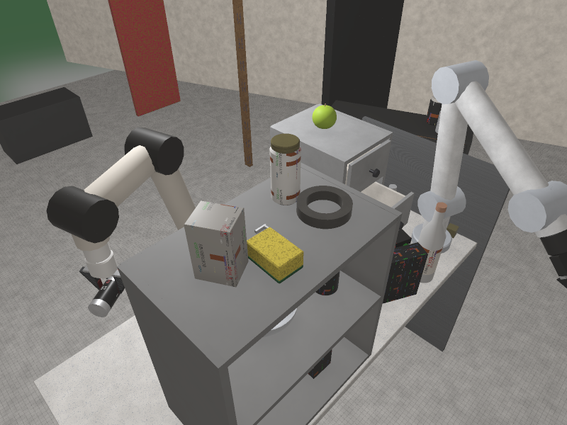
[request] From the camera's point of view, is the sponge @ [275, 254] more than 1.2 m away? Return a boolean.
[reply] False
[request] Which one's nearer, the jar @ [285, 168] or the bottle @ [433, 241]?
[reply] The jar
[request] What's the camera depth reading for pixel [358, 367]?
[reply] 1.15 m
